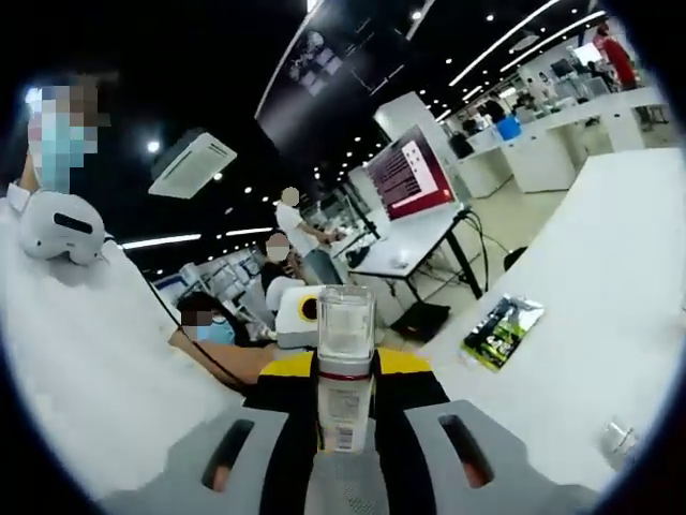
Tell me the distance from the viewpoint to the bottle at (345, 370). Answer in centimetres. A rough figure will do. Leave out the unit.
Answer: 9
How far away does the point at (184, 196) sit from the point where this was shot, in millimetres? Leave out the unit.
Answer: 2349
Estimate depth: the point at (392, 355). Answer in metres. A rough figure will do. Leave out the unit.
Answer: 0.10
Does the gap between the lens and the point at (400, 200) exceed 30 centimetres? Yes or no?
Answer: yes
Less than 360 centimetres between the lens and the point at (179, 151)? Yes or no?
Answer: yes
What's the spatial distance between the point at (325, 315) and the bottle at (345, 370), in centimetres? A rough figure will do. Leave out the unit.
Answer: 3
